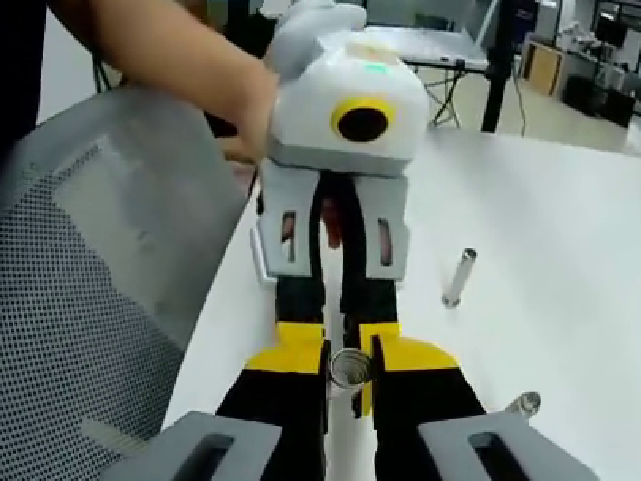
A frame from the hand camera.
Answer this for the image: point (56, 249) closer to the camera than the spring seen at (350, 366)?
no
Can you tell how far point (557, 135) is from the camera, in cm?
about 274.9 centimeters
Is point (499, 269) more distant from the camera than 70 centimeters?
no
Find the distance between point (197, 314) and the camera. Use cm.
about 27.8 centimeters
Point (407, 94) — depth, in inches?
about 5.0 inches
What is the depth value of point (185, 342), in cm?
about 25.8 centimeters
